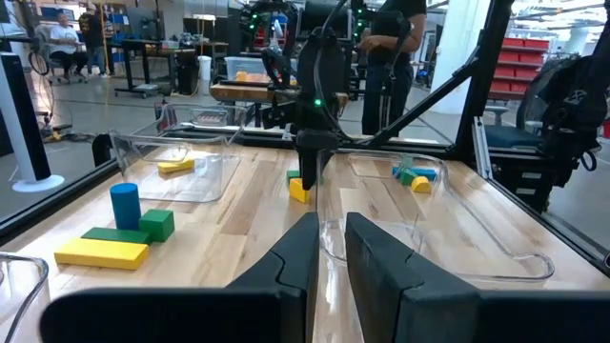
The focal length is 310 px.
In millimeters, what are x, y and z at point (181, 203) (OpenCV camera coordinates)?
(-192, 45, 470)

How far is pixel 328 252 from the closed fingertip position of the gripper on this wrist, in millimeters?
281

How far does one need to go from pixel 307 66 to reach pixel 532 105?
294.2 cm

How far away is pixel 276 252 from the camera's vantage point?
0.07m

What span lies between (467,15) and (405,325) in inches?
206.46

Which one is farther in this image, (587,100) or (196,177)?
(587,100)

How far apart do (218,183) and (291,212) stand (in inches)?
6.17

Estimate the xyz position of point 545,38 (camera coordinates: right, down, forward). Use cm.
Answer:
(304.6, -173.1, 389.7)

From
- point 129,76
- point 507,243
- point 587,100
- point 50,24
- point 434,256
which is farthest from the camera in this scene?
point 129,76

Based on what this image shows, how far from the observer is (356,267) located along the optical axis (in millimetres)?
90

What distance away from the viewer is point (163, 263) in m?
0.34

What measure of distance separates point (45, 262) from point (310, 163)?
33.1cm

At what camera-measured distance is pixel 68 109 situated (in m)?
3.96

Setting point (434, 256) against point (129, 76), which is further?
point (129, 76)

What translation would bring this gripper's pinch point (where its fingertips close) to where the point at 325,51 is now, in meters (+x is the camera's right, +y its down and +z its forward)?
(0.012, -0.166, 0.260)

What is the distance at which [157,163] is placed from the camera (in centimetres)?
60.4

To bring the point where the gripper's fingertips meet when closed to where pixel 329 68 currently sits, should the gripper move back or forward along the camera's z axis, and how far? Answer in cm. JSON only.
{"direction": "forward", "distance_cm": 26.9}

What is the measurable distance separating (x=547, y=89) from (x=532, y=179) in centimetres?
221.6

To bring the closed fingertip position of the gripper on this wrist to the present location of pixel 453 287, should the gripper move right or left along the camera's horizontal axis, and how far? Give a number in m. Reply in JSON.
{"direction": "right", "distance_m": 0.018}

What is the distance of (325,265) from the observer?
0.36m

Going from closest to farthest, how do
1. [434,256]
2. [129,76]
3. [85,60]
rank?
[434,256] → [85,60] → [129,76]

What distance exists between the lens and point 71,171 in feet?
8.19

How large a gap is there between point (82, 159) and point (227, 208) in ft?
9.73

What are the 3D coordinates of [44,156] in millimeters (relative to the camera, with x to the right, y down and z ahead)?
(-1920, -126, 2229)

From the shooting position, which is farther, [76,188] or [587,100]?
[587,100]

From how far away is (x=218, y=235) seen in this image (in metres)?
0.40

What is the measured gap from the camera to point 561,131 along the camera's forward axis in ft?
2.42
